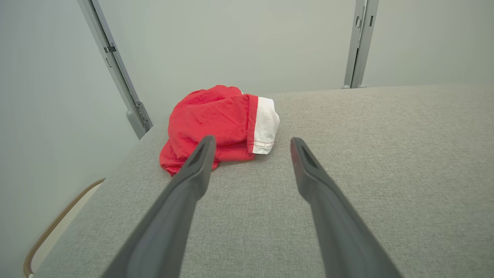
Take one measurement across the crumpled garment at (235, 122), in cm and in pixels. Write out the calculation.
True span ≈ 16.8 cm
Edges: (168, 139), (276, 112)
Span in pixels = √((276 - 168)² + (139 - 112)²) = 111 px
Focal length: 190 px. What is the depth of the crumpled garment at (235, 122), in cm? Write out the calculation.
Depth = focal length · true span / span in pixels = 190 · 16.8 / 111 = 28.8 cm
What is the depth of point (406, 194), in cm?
20.6
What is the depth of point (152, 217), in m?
0.061
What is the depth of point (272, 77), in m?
0.817
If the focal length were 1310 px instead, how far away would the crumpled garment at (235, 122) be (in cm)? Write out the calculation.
Depth = focal length · true span / span in pixels = 1310 · 16.8 / 111 = 198.3 cm
